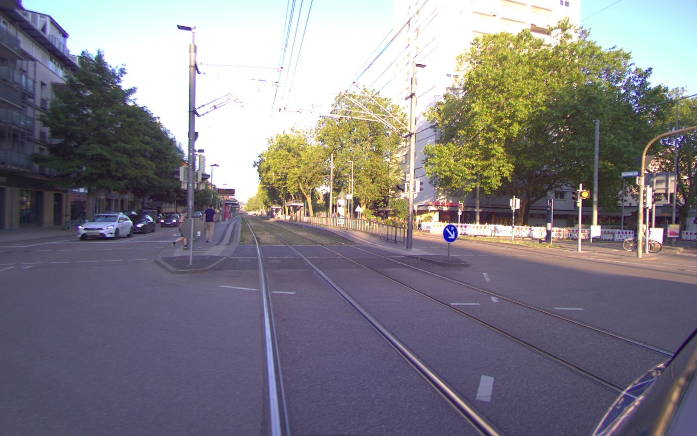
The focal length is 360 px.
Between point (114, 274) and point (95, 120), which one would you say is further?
point (95, 120)

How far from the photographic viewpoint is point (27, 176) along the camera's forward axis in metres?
28.7

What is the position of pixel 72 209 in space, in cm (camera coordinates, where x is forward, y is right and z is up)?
(3791, -2859, 48)

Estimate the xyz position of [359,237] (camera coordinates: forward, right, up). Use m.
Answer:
(22.17, 0.99, -1.38)

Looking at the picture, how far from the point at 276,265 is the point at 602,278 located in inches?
335

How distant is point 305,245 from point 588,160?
3086 cm

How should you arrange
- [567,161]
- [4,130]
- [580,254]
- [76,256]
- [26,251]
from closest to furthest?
[76,256]
[26,251]
[580,254]
[4,130]
[567,161]

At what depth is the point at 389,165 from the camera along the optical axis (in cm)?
5925

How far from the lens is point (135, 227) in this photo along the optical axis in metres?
26.3

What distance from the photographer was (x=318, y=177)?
66.3 metres

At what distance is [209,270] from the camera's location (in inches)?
354

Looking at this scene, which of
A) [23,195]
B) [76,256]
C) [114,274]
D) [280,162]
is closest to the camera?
[114,274]

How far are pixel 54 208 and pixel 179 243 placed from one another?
28.5 metres

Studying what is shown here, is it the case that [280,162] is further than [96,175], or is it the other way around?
[280,162]

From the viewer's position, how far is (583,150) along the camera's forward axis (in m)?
28.9

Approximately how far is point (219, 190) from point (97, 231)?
631 inches

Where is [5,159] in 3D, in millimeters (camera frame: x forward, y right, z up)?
(24545, -23019, 3567)

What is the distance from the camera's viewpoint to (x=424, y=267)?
10.6 meters

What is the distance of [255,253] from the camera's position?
12.9 m

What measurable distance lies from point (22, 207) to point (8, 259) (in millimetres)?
24513

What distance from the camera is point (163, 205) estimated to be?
70672 millimetres

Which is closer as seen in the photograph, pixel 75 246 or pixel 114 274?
pixel 114 274

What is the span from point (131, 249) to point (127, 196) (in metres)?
47.8
